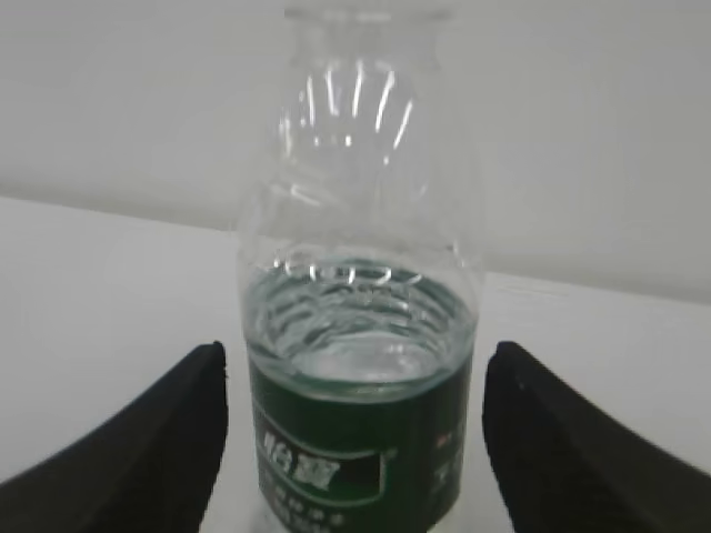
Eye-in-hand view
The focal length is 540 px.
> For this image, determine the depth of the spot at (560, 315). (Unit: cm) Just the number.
29.1
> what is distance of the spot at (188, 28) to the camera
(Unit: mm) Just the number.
325
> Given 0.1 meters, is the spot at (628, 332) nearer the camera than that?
nope
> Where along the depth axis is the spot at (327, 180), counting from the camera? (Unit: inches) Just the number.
14.0
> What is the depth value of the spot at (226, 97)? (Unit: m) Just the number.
0.342
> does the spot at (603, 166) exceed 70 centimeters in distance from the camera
nope
